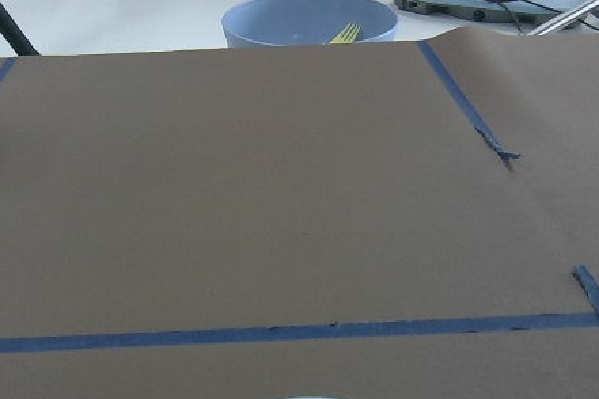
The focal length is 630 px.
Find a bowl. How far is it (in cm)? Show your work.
Position in the image: (289, 19)
Edges: (221, 21), (397, 16)
Span in pixels = √((397 - 221)² + (21 - 16)²) = 176 px
Physical span ≈ 19.8 cm
Distance from the camera = focal length · physical span / span in pixels = 630 · 19.8 / 176 = 70.9 cm
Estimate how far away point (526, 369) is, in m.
0.284
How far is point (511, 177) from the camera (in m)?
0.413
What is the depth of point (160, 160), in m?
0.447
